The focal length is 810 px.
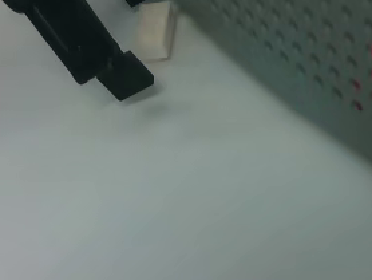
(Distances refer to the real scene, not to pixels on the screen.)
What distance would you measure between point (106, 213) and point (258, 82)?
0.091 metres

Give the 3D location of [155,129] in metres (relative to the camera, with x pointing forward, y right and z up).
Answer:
(0.361, -0.013, 0.005)

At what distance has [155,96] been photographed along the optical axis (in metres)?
0.376

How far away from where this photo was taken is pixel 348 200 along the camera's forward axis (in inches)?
12.12

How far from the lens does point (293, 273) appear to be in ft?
0.957

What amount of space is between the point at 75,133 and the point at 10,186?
38mm

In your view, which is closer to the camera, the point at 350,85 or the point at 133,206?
the point at 350,85

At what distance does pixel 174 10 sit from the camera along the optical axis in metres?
0.410

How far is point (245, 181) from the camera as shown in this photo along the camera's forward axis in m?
0.327

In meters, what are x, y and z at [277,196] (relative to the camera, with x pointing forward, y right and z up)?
(0.318, 0.036, -0.022)

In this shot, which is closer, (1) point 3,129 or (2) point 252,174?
(2) point 252,174

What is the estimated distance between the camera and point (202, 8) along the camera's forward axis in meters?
0.369

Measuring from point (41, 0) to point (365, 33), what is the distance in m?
0.137

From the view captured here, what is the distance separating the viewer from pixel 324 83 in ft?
0.979

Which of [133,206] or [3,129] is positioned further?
[3,129]

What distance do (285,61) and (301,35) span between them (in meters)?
0.026

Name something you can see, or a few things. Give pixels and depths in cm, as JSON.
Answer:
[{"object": "small pale block", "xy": [158, 30], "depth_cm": 39.3}]

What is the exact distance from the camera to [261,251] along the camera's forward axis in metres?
0.302
